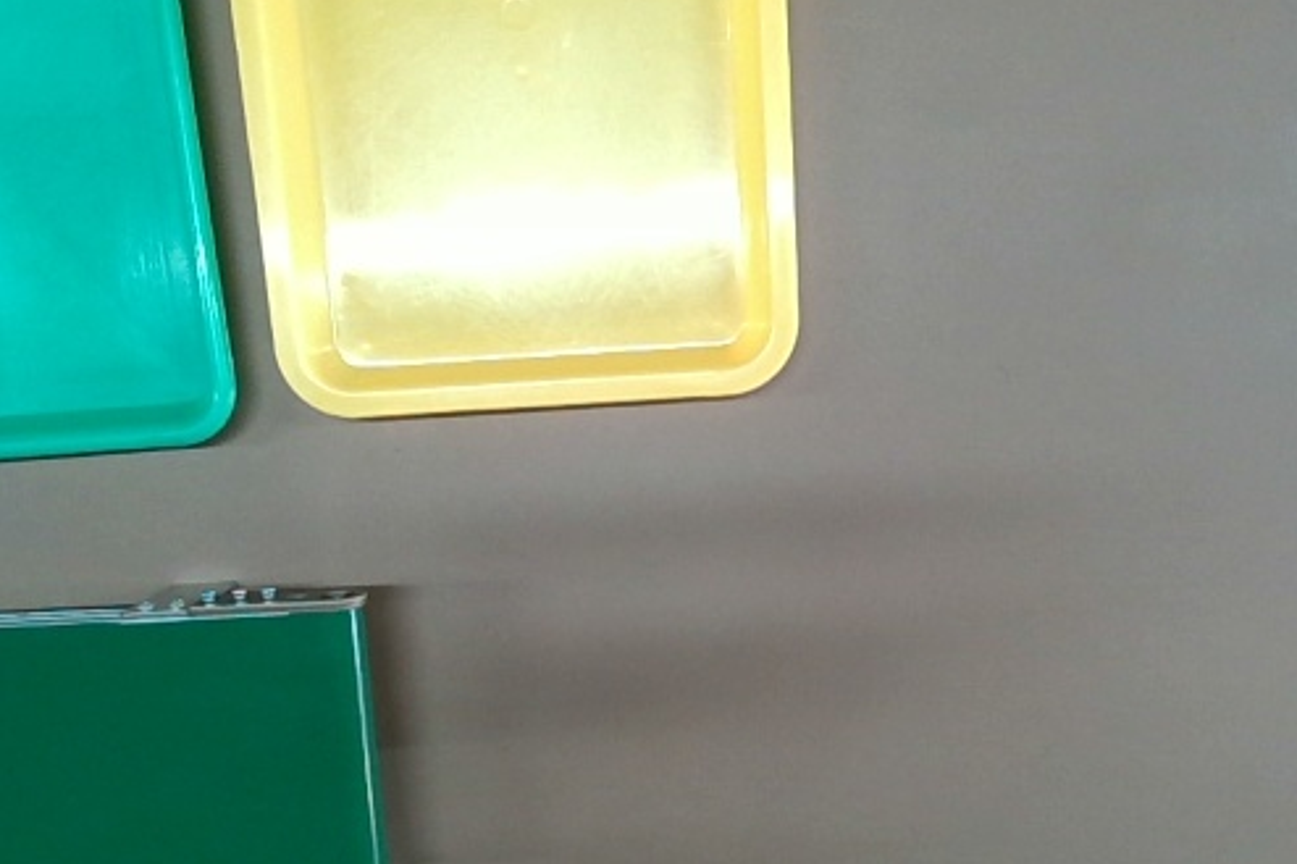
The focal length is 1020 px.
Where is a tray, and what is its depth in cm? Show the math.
Position in the image: (518, 111)
Edge pixels: (254, 161), (789, 142)
Size in pixels = √((789 - 254)² + (161 - 142)²) = 535 px
Physical size ≈ 26.3 cm
Distance from the camera = focal length · physical size / size in pixels = 1020 · 26.3 / 535 = 50.1 cm
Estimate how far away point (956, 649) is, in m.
0.580
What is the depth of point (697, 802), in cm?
58.9
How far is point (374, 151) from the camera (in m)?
0.517
